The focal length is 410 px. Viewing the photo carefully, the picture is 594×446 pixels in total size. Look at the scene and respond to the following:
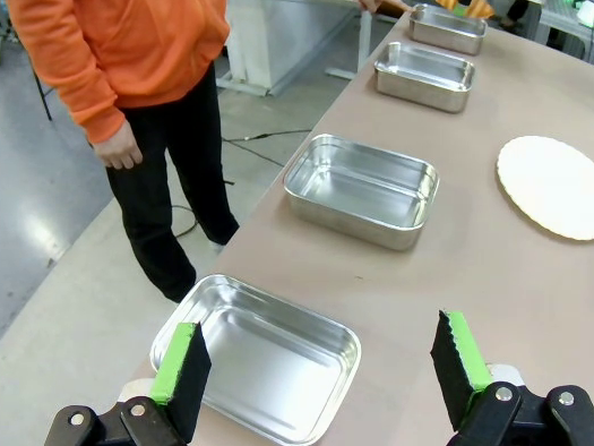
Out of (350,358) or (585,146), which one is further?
(585,146)

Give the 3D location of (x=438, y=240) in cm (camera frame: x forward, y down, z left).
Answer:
(51.4, 2.3, -18.4)

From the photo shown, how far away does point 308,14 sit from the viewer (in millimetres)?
2189

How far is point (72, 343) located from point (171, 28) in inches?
47.24

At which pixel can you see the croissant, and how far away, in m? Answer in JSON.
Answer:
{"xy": [480, 7], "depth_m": 0.758}

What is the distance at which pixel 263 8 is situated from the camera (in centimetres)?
177.8

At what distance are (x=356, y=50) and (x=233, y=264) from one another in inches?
95.17

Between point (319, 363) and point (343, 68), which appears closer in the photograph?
point (319, 363)

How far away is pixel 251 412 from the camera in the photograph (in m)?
0.381

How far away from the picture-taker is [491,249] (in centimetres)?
49.8

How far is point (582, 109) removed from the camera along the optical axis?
2.332 feet

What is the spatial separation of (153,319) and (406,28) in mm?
1238

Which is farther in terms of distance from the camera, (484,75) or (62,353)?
(62,353)

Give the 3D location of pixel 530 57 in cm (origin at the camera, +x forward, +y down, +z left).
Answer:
(84.8, -40.9, -58.1)

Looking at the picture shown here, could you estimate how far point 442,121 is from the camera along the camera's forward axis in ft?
2.217

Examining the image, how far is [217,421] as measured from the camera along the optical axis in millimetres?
376

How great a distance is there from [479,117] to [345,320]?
47.6 cm

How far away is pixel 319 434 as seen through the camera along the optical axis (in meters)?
0.341
